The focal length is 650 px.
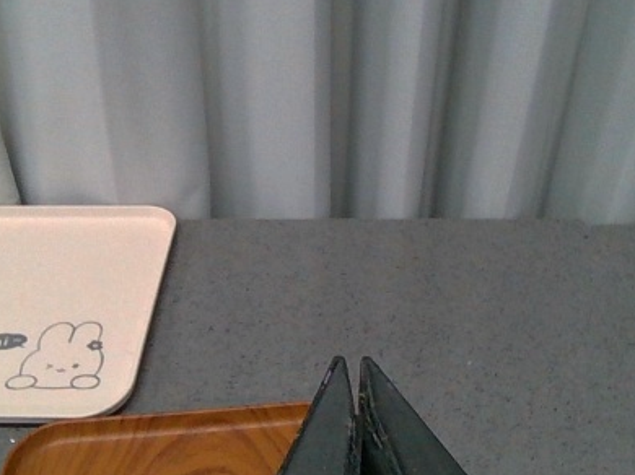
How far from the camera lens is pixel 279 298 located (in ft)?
1.819

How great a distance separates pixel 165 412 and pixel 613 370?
0.328m

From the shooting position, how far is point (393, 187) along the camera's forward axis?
25.77 inches

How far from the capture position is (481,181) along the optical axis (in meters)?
0.659

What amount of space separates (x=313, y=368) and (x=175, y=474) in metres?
0.129

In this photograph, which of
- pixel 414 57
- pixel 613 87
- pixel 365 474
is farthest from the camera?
pixel 613 87

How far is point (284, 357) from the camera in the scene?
49.2 cm

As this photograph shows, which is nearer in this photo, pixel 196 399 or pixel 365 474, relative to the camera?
pixel 365 474

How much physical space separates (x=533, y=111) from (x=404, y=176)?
5.23 inches

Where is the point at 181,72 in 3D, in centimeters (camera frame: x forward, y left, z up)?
(57.4, 12.2, 14.8)

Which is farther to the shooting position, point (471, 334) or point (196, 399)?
point (471, 334)

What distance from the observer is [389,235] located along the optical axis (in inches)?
25.34

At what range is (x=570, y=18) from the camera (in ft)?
1.916

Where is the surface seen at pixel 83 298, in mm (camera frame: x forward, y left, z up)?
(544, 199, -52)

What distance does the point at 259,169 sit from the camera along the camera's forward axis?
0.635 meters

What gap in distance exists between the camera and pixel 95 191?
2.075 ft

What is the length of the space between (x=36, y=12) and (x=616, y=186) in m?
0.565

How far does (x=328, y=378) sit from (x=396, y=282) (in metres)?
0.489

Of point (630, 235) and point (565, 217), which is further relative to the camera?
point (565, 217)

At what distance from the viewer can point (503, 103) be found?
612mm

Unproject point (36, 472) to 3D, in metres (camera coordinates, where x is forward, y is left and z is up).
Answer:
(0.396, 0.176, -0.147)

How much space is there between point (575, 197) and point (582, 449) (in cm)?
33.3

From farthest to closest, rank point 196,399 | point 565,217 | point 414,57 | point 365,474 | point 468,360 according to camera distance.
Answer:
point 565,217 > point 414,57 > point 468,360 > point 196,399 > point 365,474
